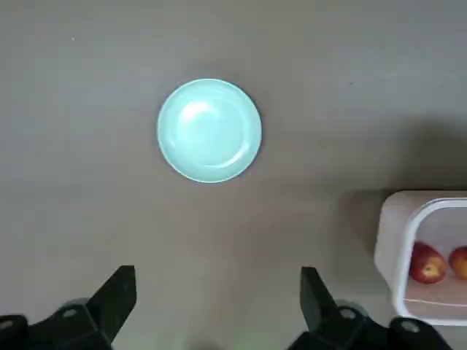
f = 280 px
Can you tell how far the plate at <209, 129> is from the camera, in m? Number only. 0.559
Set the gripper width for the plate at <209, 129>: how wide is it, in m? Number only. 0.202
